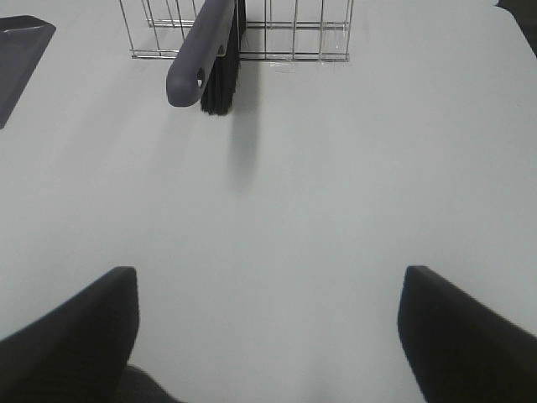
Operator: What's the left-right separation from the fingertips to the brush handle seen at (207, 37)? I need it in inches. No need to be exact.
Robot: left by 2
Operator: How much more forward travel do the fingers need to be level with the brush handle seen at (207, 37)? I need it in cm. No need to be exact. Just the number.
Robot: 30
